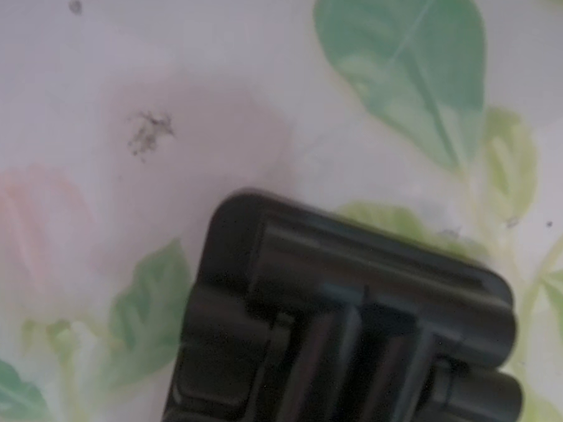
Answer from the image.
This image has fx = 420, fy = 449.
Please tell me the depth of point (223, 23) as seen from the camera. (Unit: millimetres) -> 89
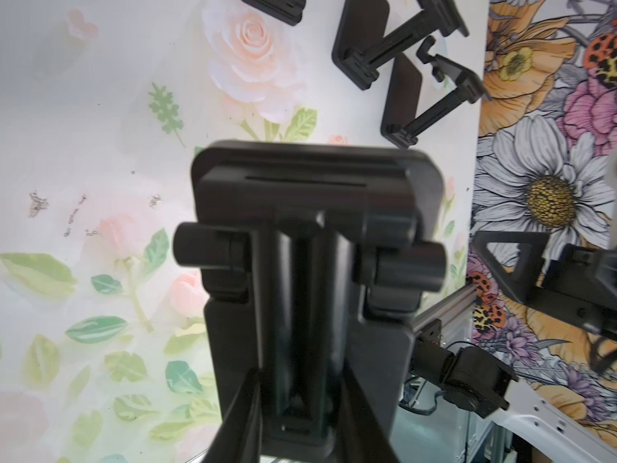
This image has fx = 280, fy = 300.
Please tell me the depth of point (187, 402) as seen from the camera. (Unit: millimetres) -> 268
